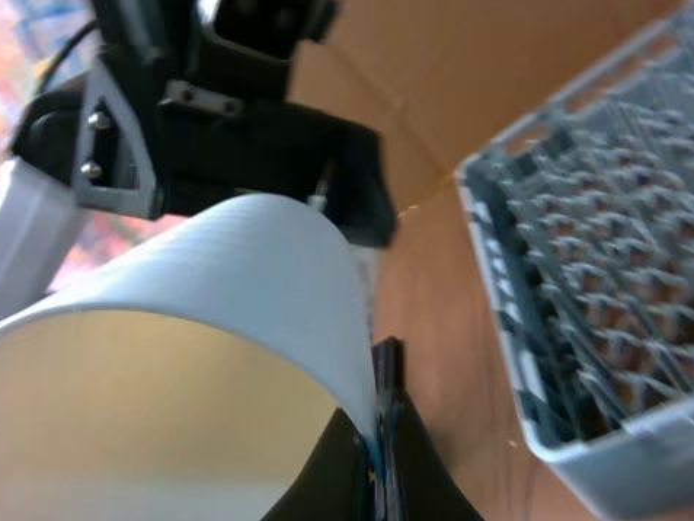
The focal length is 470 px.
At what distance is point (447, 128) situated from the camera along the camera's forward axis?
2.860 feet

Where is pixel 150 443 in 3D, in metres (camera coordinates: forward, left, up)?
(0.117, 0.048, -0.045)

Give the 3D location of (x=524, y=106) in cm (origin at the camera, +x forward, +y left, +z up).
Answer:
(83.4, -32.1, 27.7)

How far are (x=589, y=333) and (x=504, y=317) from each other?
9.4cm

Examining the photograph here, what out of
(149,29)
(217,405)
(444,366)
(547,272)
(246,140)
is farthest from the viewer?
(444,366)

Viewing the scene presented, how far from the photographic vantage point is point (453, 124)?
34.05 inches

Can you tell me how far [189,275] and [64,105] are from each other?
0.839 feet

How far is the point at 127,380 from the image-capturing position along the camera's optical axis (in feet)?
0.39

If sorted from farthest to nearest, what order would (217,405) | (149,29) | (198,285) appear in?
(149,29), (217,405), (198,285)

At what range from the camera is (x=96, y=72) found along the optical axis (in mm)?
185

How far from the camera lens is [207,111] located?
225 millimetres

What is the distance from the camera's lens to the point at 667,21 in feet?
1.89

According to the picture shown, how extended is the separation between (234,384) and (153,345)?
0.93 inches

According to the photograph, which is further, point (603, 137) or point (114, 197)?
point (603, 137)

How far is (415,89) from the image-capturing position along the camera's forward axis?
2.729 feet

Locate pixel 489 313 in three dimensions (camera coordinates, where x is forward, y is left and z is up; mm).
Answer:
(613, -188, -70)

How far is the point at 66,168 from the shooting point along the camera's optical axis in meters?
0.30

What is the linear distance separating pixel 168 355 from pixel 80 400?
0.074 feet

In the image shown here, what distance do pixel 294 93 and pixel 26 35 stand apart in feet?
1.73

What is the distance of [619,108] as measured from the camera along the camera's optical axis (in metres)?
0.63

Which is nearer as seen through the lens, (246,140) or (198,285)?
(198,285)

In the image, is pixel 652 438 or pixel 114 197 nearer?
pixel 114 197

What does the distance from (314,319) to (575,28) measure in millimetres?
858
